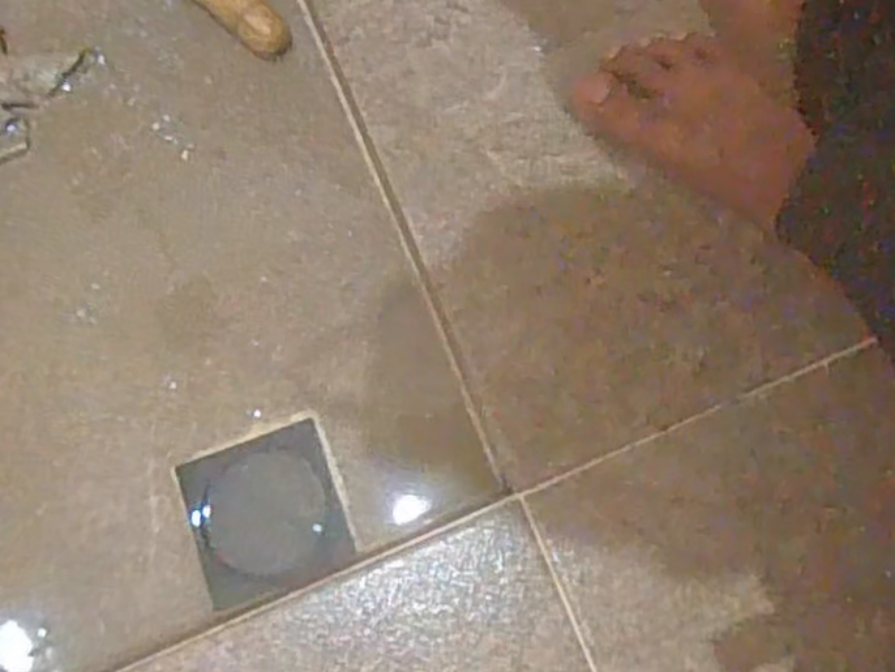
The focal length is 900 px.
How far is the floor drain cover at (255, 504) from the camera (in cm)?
60.6
